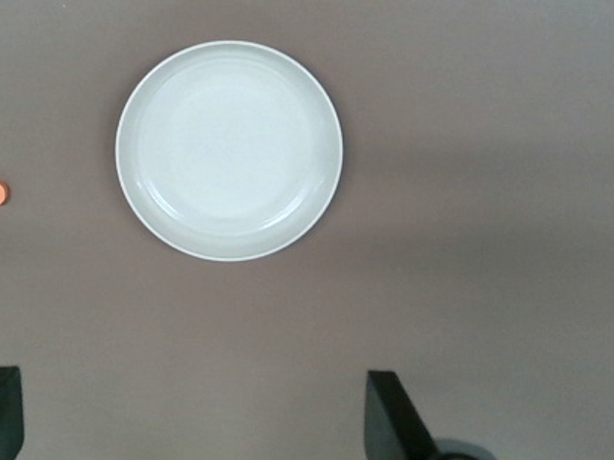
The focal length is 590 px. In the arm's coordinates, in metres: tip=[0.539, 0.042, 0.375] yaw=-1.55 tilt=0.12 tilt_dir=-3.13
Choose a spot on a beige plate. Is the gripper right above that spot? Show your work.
Beige plate: pixel (228, 148)
Spot straight below the gripper: (221, 141)
Gap right in the image ≈ 0.006 m
Gap up in the image ≈ -0.007 m
Image right, in the arm's axes = (cos(yaw), sin(yaw)) = (cos(-1.55), sin(-1.55)) = (0.021, -1.000)
Image up, in the arm's axes = (-sin(yaw), cos(yaw)) = (1.000, 0.021)
Move = gap right * image right + gap up * image up = 0.006 * (0.021, -1.000) + (-0.007) * (1.000, 0.021) = (-0.007, -0.006) m
Goal = tip + move = (0.539, 0.042) + (-0.007, -0.006) = (0.532, 0.036) m
Distance to move = sqrt((-0.007)^2 + (-0.006)^2) = 0.009 m
Lined up (within 0.02 m)? 0.009 < 0.02, so yes
